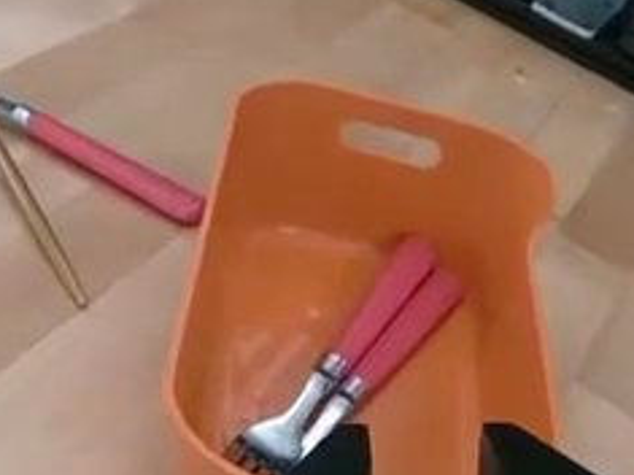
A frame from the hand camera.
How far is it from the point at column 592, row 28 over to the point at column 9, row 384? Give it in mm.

502 millimeters

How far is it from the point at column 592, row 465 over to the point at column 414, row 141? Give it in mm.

166 millimeters

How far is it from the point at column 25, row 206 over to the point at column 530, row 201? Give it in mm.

224 millimeters

